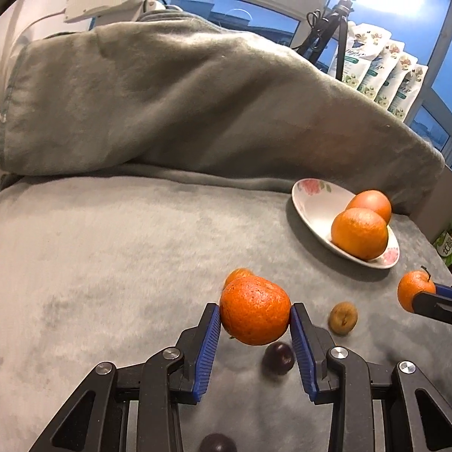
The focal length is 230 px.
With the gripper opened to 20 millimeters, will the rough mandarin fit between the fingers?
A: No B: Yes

A

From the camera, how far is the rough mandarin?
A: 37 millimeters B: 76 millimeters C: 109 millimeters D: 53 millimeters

C

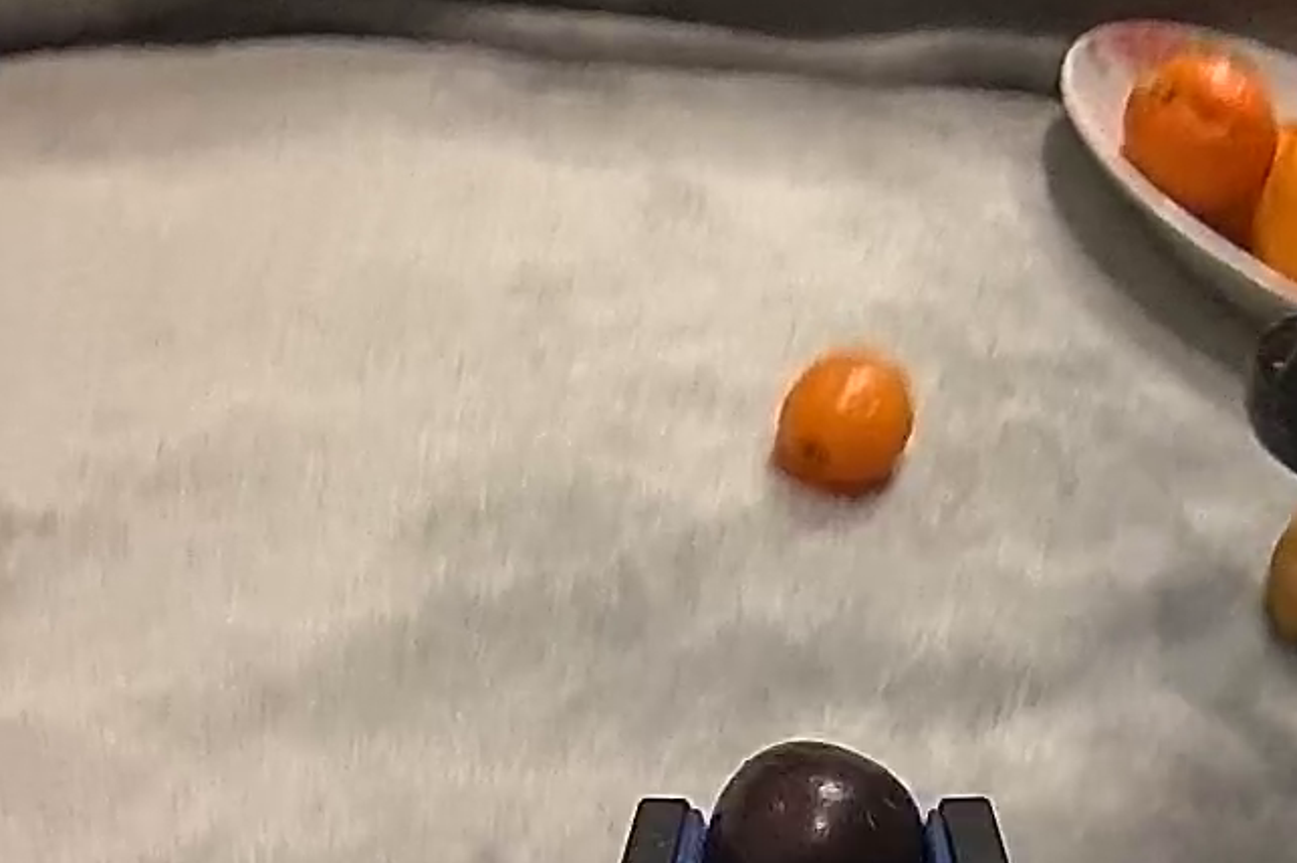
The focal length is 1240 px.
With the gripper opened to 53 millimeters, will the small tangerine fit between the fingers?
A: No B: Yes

B

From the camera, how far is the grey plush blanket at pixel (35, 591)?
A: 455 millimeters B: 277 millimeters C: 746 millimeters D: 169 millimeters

D

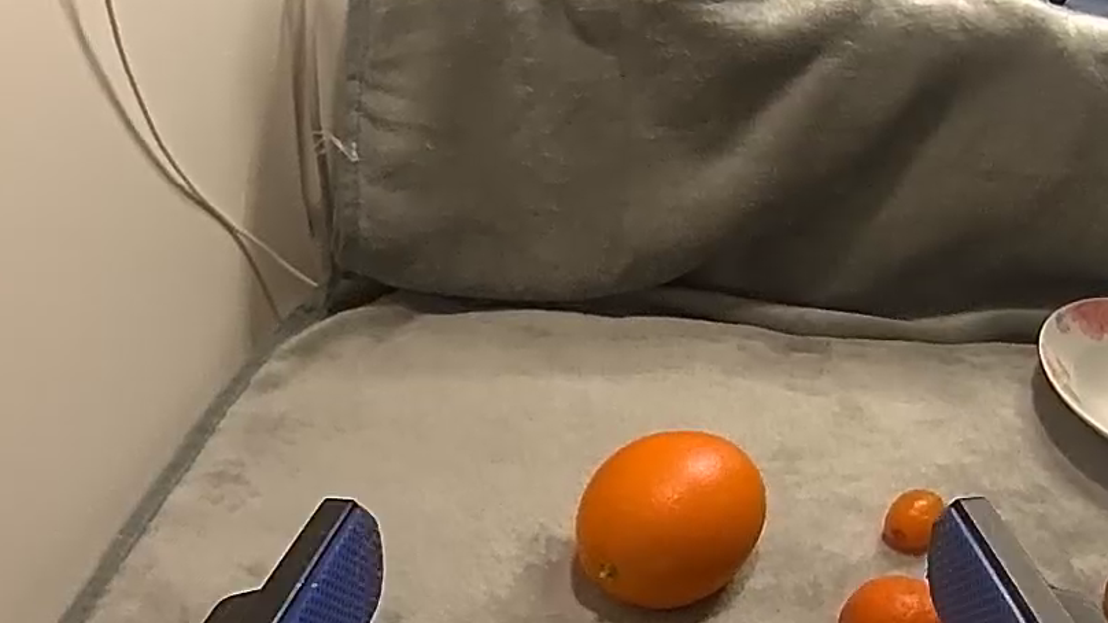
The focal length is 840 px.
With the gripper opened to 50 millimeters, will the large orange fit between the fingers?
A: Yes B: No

B

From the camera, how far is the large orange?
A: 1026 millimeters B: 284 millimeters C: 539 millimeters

B

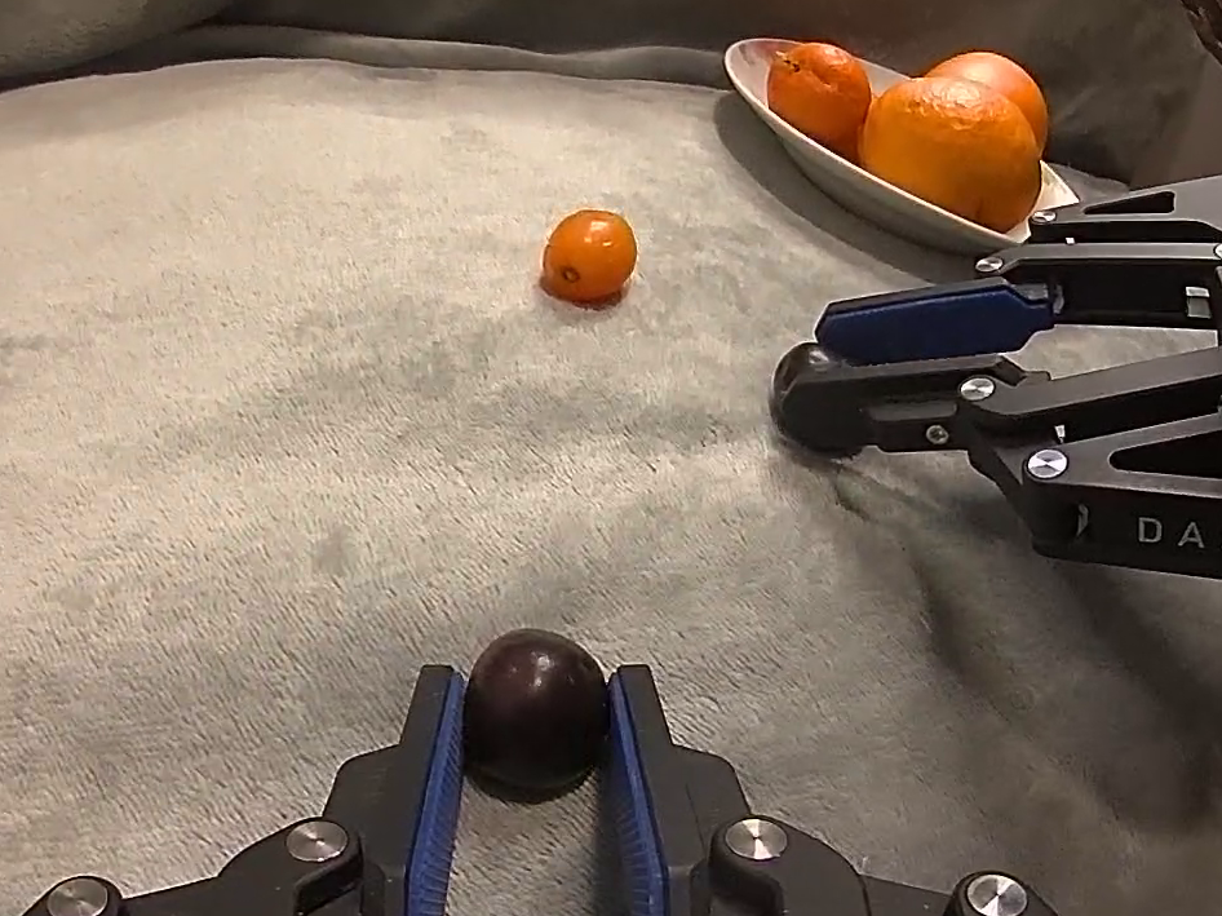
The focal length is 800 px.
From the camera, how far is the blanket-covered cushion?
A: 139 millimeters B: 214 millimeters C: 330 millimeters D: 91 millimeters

A

